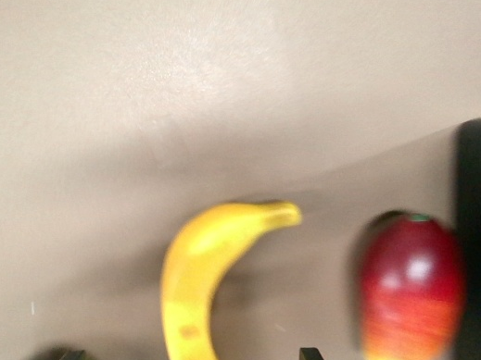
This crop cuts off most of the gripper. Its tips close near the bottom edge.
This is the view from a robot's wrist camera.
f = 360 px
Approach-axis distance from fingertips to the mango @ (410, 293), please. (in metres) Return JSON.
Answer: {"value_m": 0.061}
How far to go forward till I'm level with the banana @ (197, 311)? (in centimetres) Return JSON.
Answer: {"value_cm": 7.8}
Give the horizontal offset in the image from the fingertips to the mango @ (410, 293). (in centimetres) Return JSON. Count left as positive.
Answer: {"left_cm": -13.1}
